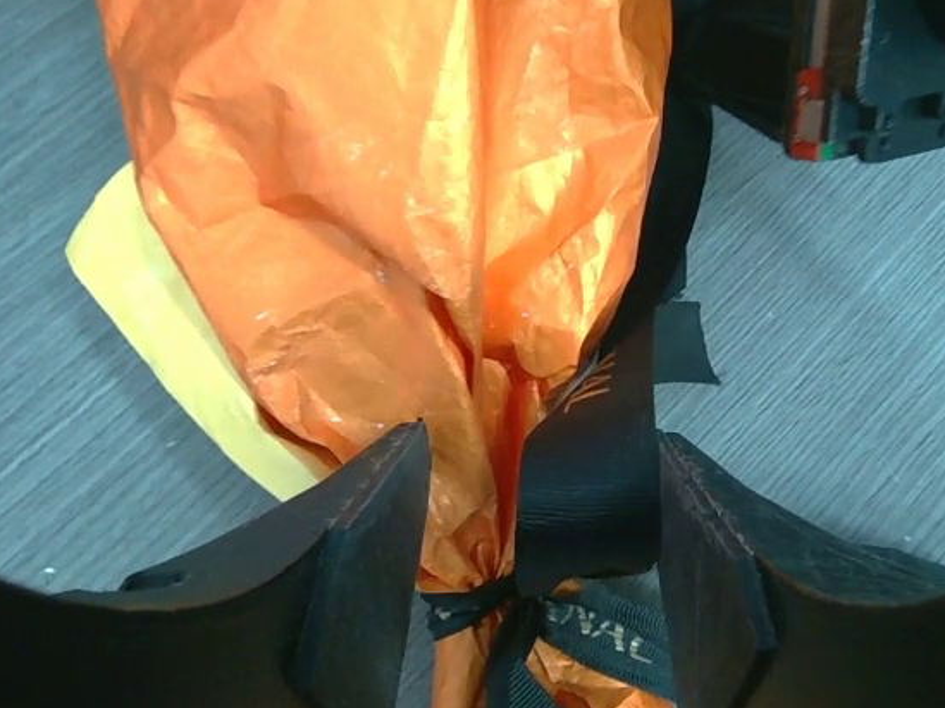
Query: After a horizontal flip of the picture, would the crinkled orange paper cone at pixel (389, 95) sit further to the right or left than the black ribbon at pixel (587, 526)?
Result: right
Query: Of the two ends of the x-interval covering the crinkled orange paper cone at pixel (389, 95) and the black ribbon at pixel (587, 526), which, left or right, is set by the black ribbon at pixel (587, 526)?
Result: right
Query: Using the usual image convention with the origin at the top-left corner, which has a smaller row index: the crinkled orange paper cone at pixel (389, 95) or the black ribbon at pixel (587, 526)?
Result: the crinkled orange paper cone
